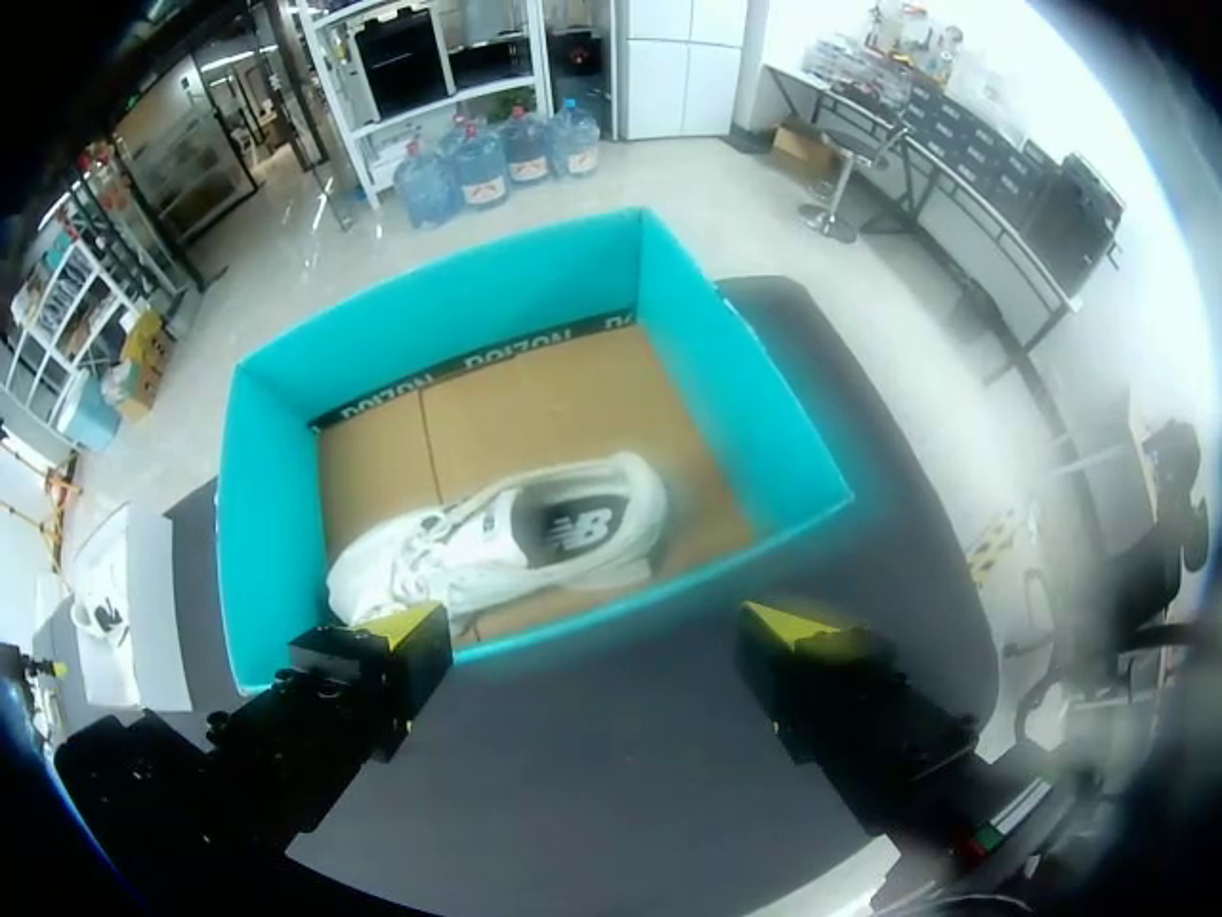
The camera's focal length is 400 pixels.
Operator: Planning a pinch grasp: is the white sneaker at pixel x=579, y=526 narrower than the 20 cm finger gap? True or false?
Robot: true
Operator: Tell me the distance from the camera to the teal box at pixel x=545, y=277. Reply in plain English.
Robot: The teal box at pixel x=545, y=277 appears at a camera distance of 33.4 cm.
